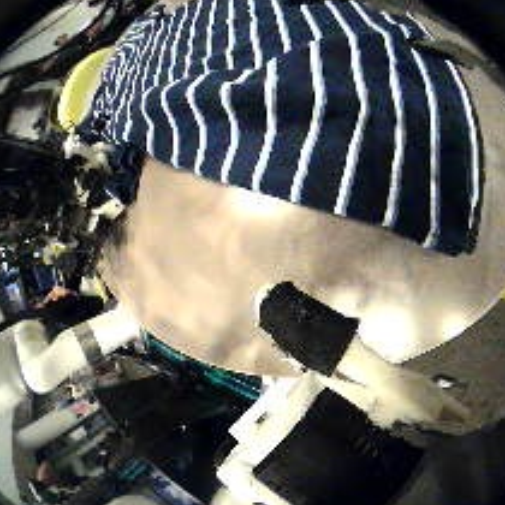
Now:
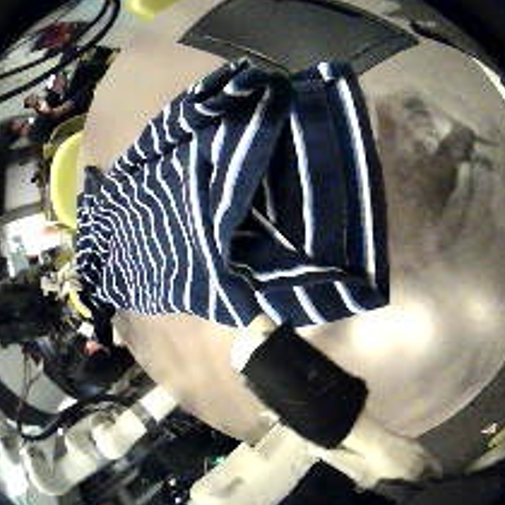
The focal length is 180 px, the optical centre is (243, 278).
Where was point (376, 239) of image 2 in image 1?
moved
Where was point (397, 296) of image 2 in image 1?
moved
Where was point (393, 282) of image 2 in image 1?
moved
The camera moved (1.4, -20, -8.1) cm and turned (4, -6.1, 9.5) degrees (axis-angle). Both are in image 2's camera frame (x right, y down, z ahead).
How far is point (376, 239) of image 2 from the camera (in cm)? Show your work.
In image 1: it moved, so can't triangulate
Depth by eye ≈ 9.2 cm
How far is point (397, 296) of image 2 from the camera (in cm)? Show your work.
In image 1: it moved, so can't triangulate
Depth by eye ≈ 9.7 cm
